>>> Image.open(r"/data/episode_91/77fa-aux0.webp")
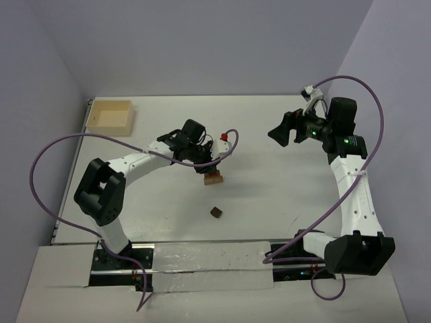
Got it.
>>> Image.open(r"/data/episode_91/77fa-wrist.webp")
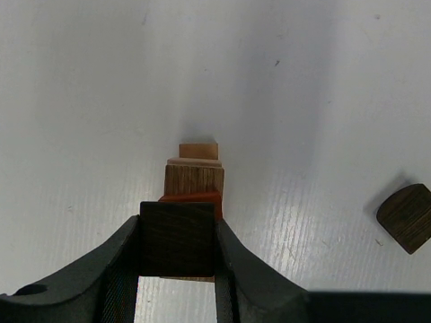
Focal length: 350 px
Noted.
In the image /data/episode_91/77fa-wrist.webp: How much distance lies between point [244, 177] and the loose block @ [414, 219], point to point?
4.2 inches
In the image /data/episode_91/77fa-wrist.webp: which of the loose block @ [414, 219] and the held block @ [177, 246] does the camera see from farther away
the loose block
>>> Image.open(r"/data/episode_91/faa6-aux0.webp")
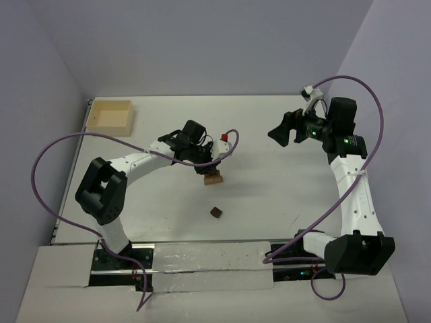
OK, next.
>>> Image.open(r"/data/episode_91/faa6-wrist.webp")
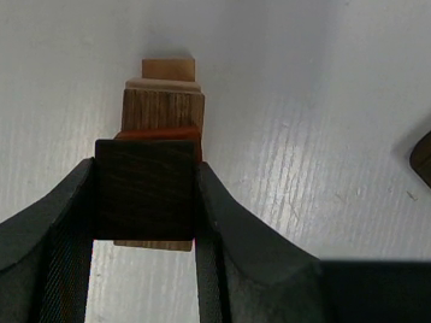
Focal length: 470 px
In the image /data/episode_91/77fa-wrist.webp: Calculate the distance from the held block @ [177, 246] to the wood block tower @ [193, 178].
1.8 inches
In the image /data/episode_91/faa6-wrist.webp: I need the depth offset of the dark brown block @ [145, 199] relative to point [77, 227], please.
1.2 inches
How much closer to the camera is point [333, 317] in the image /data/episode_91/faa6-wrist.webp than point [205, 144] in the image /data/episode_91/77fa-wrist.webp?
7.3 inches
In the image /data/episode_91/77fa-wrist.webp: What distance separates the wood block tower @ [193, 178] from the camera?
6.9 inches
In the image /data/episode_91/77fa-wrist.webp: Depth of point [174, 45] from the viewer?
9.0 inches
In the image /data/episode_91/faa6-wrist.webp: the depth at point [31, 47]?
8.4 inches
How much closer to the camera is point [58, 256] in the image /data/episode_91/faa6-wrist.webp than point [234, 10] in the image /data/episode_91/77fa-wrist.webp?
5.5 inches
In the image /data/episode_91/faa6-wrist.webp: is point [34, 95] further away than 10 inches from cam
nope
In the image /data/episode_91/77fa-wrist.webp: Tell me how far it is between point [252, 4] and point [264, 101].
2.4 inches
